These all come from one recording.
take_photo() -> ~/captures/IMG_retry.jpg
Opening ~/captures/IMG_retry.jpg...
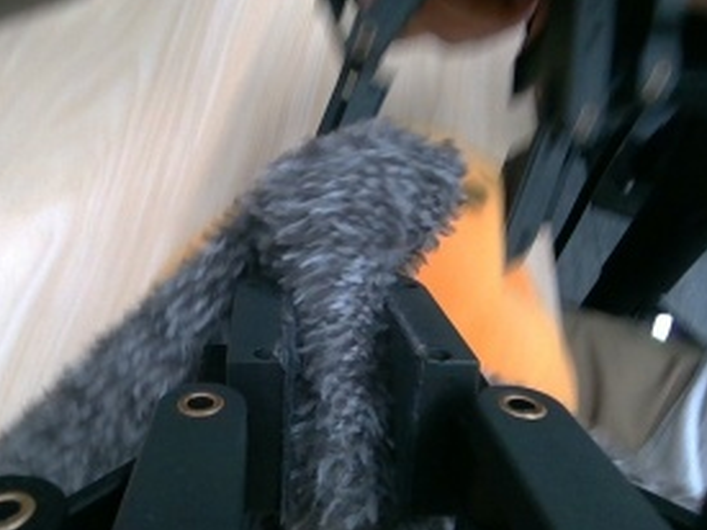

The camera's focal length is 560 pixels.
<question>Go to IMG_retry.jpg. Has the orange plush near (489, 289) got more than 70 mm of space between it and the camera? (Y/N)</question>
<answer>Y</answer>
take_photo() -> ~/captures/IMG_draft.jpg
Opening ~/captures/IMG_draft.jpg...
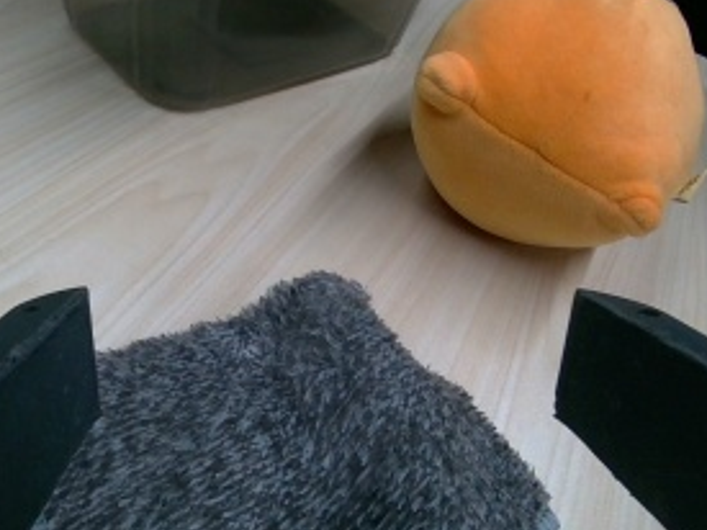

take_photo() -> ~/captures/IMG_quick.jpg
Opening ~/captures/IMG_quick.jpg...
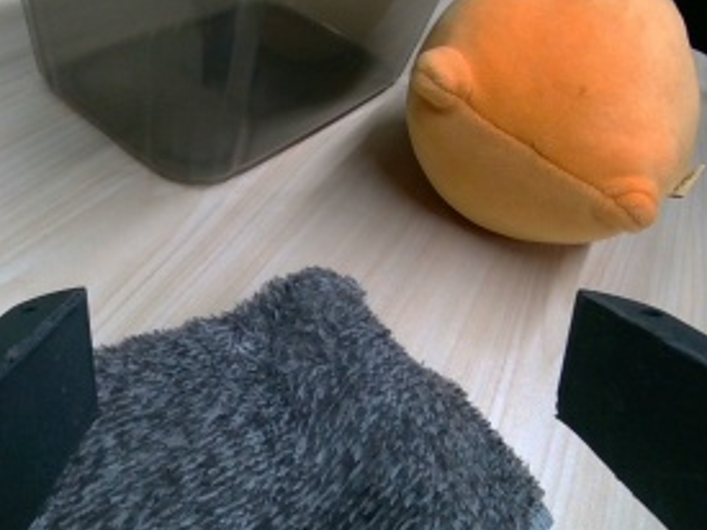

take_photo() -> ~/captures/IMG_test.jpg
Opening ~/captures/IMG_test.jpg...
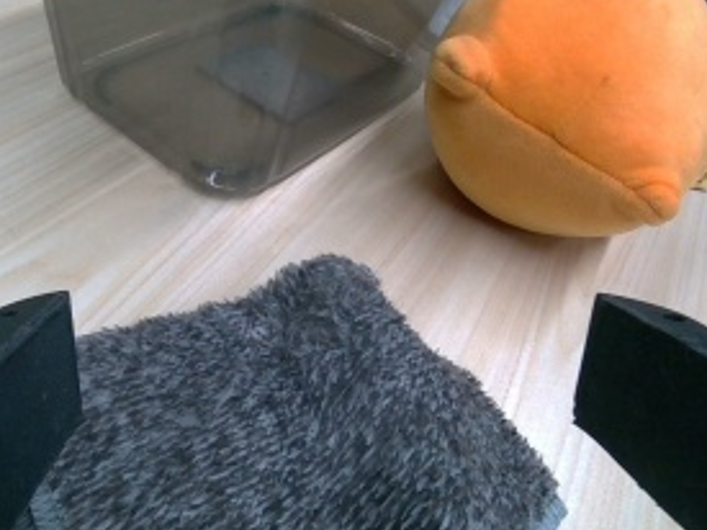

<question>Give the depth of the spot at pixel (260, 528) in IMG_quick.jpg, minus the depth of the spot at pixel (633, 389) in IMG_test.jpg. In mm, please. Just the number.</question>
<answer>51</answer>
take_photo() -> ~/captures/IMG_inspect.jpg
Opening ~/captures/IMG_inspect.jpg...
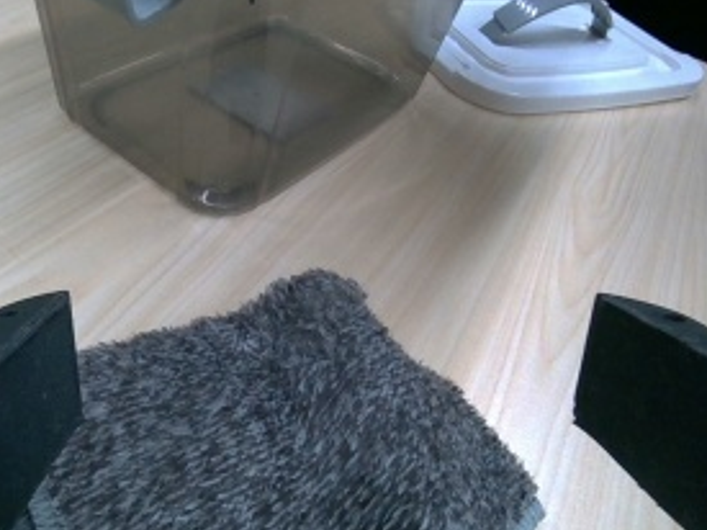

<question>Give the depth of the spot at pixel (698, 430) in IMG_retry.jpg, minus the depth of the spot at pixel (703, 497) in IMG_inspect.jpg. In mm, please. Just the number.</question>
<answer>278</answer>
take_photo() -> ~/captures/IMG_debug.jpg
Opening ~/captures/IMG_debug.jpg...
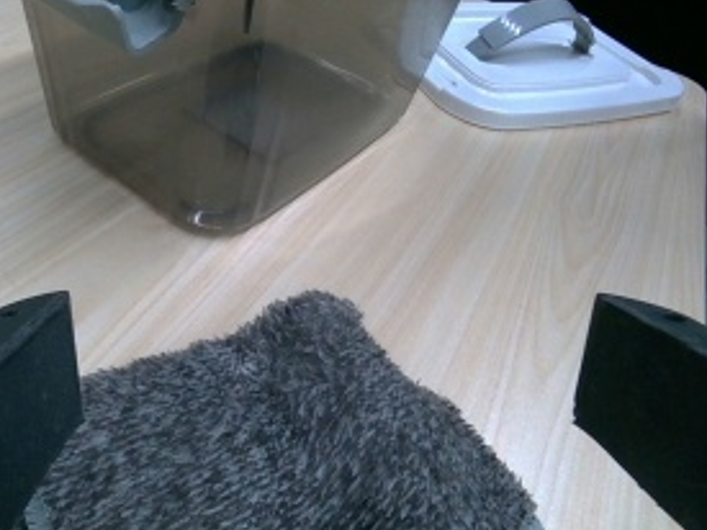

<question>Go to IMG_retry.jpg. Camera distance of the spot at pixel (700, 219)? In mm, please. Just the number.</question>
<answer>477</answer>
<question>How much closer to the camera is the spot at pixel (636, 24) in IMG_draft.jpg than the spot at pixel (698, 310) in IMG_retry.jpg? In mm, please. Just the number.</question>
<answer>1063</answer>
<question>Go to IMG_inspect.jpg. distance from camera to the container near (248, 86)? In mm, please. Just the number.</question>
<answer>205</answer>
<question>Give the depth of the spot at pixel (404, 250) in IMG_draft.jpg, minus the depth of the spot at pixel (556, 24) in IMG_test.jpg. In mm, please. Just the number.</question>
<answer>42</answer>
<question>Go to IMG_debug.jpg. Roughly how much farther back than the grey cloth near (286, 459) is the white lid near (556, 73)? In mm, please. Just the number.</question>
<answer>290</answer>
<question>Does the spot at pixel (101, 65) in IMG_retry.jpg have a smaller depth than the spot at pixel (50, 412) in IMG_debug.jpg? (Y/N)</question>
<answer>N</answer>
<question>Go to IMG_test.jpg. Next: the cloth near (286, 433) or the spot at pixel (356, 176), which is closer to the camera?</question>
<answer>cloth near (286, 433)</answer>
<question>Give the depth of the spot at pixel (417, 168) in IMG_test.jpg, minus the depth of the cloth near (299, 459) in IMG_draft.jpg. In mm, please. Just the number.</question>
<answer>151</answer>
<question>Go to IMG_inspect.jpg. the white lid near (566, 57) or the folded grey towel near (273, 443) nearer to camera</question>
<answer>folded grey towel</answer>
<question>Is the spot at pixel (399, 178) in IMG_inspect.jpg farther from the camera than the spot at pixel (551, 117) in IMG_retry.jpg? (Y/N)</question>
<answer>Y</answer>
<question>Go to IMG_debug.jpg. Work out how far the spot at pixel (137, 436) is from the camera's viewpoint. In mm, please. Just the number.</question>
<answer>151</answer>
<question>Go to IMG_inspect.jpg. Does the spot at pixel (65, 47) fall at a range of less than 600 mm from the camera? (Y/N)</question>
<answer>Y</answer>
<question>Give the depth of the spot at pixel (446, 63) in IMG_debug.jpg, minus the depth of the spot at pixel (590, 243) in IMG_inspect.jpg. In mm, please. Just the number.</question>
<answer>108</answer>
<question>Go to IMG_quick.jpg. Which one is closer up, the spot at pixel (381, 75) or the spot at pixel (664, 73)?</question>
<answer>spot at pixel (664, 73)</answer>
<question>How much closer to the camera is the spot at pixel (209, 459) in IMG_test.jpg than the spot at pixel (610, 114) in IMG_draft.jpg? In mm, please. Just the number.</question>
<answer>85</answer>
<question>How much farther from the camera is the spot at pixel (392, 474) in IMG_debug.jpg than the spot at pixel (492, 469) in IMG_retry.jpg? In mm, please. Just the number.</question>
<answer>78</answer>
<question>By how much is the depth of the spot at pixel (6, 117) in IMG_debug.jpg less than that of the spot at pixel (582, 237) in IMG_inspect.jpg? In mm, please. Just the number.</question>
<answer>42</answer>
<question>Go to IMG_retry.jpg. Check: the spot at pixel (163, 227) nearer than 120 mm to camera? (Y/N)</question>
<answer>N</answer>
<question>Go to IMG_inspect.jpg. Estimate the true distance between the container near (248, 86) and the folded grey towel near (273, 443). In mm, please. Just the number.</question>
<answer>128</answer>
